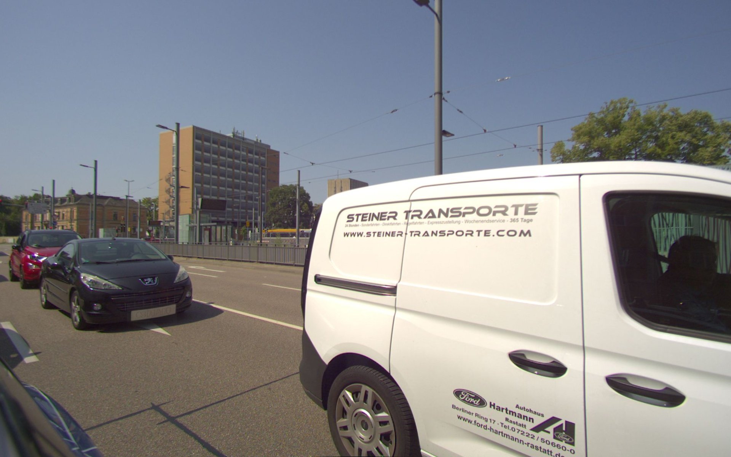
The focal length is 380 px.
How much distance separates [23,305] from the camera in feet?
26.2

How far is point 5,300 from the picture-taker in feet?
28.3

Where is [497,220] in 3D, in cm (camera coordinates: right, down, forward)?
(67, -3, 185)

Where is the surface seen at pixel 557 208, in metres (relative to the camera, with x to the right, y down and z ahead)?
(0.88, -0.08, 1.69)

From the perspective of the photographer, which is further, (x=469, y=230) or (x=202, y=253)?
(x=202, y=253)

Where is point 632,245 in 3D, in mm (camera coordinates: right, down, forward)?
(1056, 71, 1473)

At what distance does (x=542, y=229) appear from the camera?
1.64m

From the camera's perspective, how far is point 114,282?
5785 mm

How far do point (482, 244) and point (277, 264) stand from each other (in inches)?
667

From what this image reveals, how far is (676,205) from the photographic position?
140 cm

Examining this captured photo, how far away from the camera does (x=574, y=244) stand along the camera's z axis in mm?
1523

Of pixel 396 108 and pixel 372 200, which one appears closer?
pixel 396 108

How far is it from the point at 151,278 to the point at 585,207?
6324mm

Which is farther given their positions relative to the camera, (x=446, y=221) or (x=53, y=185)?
(x=53, y=185)

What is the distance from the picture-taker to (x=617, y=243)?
4.69 ft

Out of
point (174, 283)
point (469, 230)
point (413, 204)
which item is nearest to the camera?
point (469, 230)

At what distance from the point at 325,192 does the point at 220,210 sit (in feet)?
75.6

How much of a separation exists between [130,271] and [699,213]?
6887 mm

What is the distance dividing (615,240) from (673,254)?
0.35 meters

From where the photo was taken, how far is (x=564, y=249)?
1.55 metres

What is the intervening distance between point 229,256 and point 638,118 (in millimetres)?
20382

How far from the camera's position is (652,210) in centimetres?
145

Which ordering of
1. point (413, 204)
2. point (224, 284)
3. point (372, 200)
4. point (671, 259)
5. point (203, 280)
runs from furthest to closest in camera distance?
point (203, 280) → point (224, 284) → point (372, 200) → point (413, 204) → point (671, 259)
